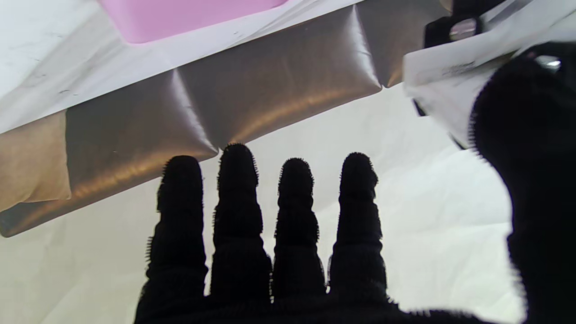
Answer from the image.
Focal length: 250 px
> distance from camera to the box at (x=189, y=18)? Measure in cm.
21.4 centimetres.
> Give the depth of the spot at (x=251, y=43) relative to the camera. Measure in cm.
48.8 centimetres.
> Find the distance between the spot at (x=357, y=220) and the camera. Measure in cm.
11.3 centimetres.
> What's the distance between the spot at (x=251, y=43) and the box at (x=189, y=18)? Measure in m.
0.297 metres.
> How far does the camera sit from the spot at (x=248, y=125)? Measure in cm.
49.0 centimetres.
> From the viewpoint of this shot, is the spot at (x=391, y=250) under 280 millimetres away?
No.
